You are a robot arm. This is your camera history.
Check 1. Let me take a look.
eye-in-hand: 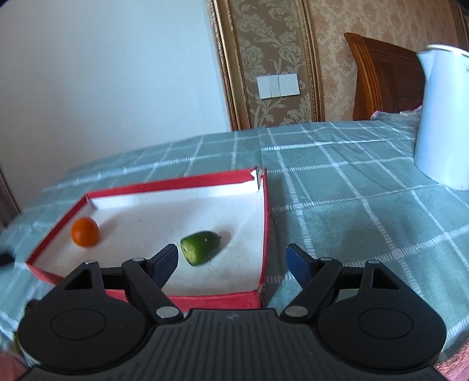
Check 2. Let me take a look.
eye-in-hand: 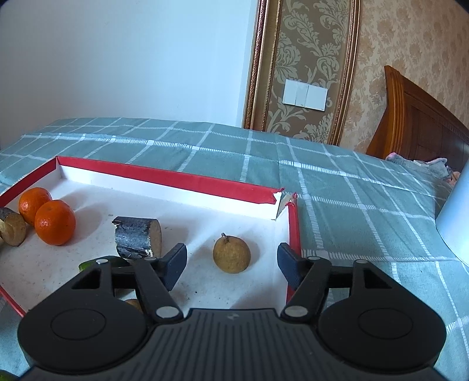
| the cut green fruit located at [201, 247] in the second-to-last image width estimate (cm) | 4.0 |
